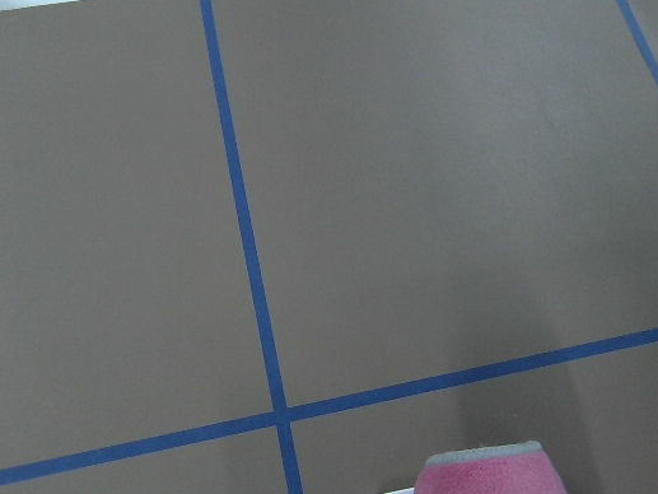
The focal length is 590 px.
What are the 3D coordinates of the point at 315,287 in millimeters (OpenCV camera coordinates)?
(-11, 31, 457)

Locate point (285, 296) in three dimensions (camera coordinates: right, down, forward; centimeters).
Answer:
(-3.3, 3.8, 45.2)

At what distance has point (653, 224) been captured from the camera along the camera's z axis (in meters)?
0.501

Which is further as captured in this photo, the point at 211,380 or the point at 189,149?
the point at 189,149

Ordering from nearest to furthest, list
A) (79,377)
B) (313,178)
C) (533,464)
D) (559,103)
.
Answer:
(533,464) < (79,377) < (313,178) < (559,103)

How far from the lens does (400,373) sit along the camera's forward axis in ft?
1.435

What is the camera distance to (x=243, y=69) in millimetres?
526

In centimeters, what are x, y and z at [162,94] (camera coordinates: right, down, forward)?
(-14.3, -13.0, 50.9)

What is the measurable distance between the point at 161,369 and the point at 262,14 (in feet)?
1.091

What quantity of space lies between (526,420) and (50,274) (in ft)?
1.218

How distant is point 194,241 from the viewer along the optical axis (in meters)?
0.463

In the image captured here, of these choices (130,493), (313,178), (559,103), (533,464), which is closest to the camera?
(533,464)

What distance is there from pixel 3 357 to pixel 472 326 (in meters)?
0.347

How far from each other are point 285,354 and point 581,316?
0.763 ft

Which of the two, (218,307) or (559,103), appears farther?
(559,103)

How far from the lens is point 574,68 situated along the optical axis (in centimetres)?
55.5

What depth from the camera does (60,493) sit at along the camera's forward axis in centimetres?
38.8

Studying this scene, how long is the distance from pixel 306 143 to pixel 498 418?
0.873 feet

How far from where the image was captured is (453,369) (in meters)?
0.442

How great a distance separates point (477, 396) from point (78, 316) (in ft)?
0.990

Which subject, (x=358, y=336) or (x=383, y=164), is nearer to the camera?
(x=358, y=336)

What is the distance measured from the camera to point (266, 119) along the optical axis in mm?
509

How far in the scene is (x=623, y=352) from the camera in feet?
1.503
